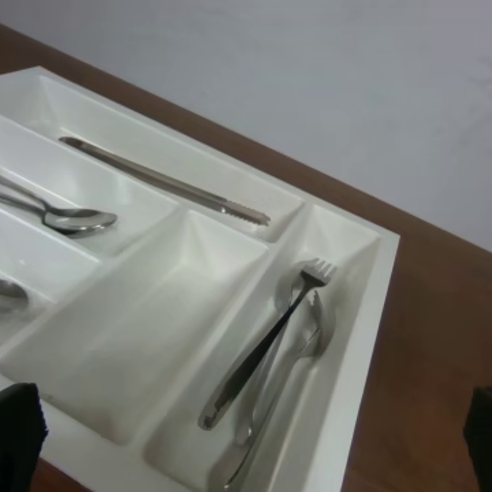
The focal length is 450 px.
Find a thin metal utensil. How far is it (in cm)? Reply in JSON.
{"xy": [246, 216], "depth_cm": 45.9}
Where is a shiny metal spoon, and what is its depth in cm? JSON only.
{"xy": [70, 217], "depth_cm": 36.4}
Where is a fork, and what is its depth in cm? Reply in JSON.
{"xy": [316, 274], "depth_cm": 39.1}
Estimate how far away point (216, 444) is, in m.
0.26
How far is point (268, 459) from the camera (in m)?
0.26
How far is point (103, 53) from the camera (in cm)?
69.5
